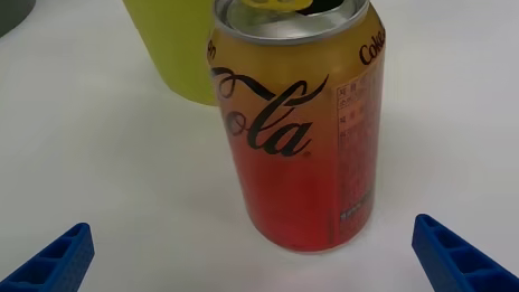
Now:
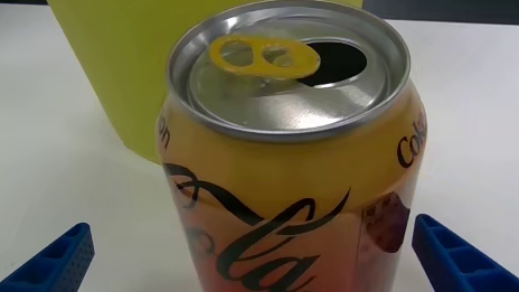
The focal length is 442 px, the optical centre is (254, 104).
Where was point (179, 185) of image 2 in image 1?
[222, 80]
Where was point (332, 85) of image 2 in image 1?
[320, 14]
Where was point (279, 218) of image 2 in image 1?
[284, 94]
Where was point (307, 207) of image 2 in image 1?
[301, 86]
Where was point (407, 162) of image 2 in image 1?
[367, 61]
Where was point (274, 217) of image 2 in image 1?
[282, 93]
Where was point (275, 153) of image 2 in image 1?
[282, 53]
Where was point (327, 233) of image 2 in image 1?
[315, 105]
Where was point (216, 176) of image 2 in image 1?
[246, 70]
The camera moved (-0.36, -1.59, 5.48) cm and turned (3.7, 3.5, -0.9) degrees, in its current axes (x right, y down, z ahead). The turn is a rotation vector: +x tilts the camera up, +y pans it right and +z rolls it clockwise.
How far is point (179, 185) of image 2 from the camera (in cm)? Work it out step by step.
Same point in image 1: (222, 80)
Lens distortion: small
Without the rotation = (222, 80) rotated by (-3.7, -3.5, 0.9) degrees = (195, 108)
Shift in y = 108 - 185 = -77 px
Pixels from centre = 108 - 104 = 4 px
Depth = (focal length × move down - pixels from centre × move ahead) / shift = (442 × (-1.59) - 4 × 5.48) / (-77) = (-702.78 - 21.92) / (-77) = -724.7 / (-77) = 9.4 cm
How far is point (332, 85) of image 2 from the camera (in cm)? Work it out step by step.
Same point in image 1: (320, 14)
Lens distortion: small
Without the rotation = (320, 14) rotated by (-3.7, -3.5, 0.9) degrees = (293, 45)
Shift in y = 45 - 85 = -40 px
Pixels from centre = 45 - 104 = -59 px
Depth = (focal length × move down - pixels from centre × move ahead) / shift = (442 × (-1.59) - (-59) × 5.48) / (-40) = (-702.78 - (-323.32)) / (-40) = -379.46 / (-40) = 9.5 cm
